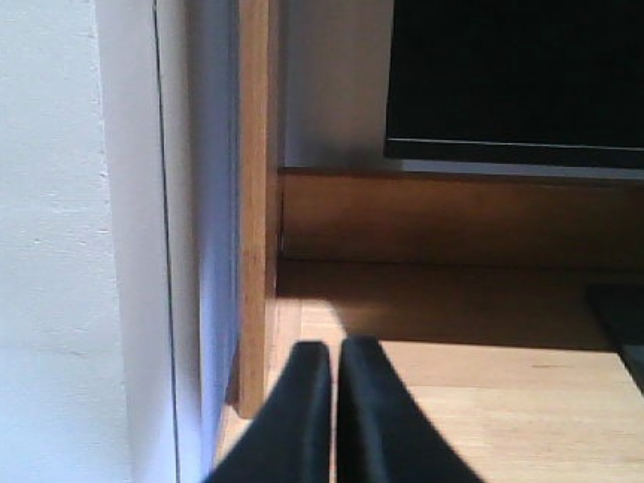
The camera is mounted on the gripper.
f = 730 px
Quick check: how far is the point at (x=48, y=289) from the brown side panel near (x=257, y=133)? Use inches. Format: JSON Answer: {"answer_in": 5.3}
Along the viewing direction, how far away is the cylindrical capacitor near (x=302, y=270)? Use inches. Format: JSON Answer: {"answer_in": null}
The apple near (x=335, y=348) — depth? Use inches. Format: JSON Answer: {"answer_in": null}
